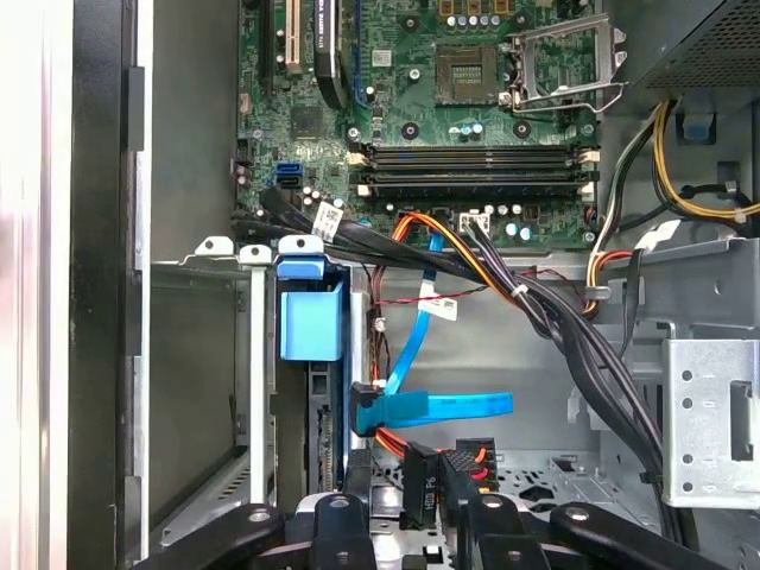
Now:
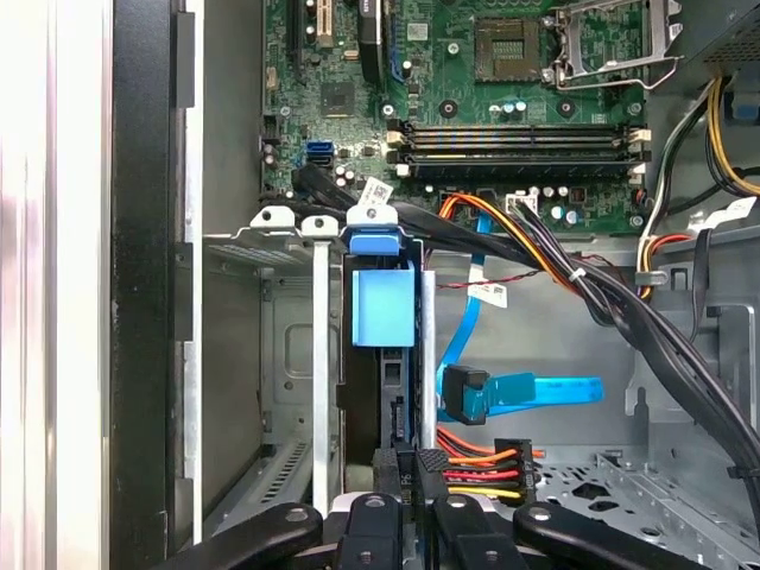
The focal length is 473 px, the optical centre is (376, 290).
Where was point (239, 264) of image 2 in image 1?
[208, 279]
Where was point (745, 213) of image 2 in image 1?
[668, 235]
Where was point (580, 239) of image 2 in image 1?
[536, 253]
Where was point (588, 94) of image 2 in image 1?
[543, 116]
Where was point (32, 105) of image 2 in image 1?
[28, 128]
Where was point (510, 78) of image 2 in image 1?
[468, 102]
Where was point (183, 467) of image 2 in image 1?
[132, 466]
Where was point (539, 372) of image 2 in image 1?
[498, 380]
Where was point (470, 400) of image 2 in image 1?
[360, 417]
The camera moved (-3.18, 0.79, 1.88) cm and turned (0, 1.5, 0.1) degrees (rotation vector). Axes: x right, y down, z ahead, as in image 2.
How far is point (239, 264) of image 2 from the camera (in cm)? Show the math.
In image 1: (208, 279)
Lens distortion: small
Without the rotation = (208, 279) rotated by (0, -1.5, -0.1) degrees = (194, 279)
Shift in x = 194 − 239 = -45 px
Pixels from centre = 194 − 376 = -182 px
Depth = (focal length × move right − pixels from centre × move ahead) / shift = (473 × (-3.18) − (-182) × 1.88) / (-45) = (-1504.14 − (-342.16)) / (-45) = -1161.98 / (-45) = 25.8 cm
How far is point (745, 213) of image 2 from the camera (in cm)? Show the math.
In image 1: (668, 235)
Lens distortion: small
Without the rotation = (668, 235) rotated by (0, -1.5, -0.1) degrees = (651, 235)
Shift in x = 651 − 745 = -94 px
Pixels from centre = 651 − 376 = 275 px
Depth = (focal length × move right − pixels from centre × move ahead) / shift = (473 × (-3.18) − 275 × 1.88) / (-94) = (-1504.14 − 517) / (-94) = -2021.14 / (-94) = 21.5 cm
